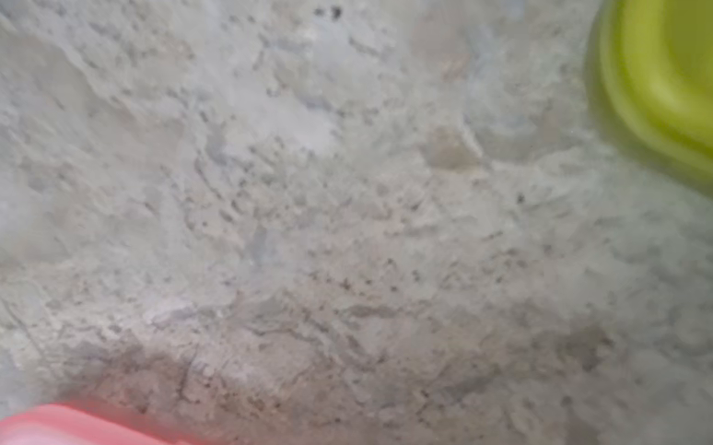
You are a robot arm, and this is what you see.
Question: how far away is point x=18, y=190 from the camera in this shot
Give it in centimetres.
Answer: Point x=18, y=190 appears at a camera distance of 11.5 centimetres.

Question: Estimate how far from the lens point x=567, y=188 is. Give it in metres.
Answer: The camera is separated from point x=567, y=188 by 0.105 metres.

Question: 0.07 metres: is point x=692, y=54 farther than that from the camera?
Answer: Yes.

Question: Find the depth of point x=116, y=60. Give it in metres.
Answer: In camera coordinates, point x=116, y=60 has a depth of 0.115 metres.

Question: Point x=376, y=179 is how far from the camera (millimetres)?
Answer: The estimated depth of point x=376, y=179 from the camera is 109 millimetres.

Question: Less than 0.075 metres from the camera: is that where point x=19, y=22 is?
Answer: No.

